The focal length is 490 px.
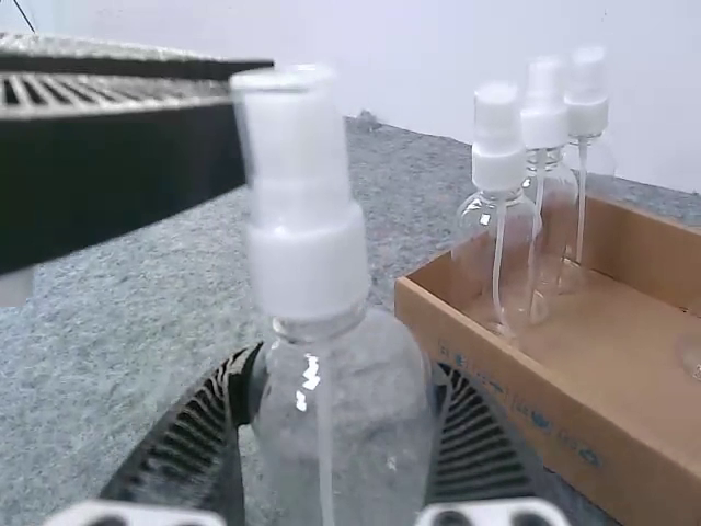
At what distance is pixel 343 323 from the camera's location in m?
0.099

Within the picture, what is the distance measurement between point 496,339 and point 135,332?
23.0cm

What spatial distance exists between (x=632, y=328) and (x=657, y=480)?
0.128m

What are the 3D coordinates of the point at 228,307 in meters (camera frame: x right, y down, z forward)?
(-0.090, 0.030, 0.337)

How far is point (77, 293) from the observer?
361mm

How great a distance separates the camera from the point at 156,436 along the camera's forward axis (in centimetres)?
9.5

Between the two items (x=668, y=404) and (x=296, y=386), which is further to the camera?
(x=668, y=404)

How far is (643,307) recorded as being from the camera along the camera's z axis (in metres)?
0.308

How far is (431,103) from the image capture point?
1.711 feet

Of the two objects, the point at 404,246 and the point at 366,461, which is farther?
the point at 404,246

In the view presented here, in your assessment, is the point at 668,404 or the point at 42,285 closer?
the point at 668,404

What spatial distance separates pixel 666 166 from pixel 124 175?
46.3 centimetres

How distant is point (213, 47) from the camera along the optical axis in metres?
0.645

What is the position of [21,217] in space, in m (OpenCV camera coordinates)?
(-0.049, -0.007, 0.071)

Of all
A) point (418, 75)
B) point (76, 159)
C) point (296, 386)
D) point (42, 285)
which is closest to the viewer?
point (76, 159)

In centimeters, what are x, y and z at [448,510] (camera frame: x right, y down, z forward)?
(1.4, 3.8, 7.6)

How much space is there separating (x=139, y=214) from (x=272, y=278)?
0.026 metres

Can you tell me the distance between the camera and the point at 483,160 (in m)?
0.223

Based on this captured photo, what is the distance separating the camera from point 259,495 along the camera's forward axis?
22.4 cm

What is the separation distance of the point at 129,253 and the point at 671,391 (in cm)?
38.1

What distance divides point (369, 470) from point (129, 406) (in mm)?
214

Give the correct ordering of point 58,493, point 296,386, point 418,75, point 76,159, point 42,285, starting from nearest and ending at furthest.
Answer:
point 76,159, point 296,386, point 58,493, point 42,285, point 418,75

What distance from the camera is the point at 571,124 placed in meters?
0.272
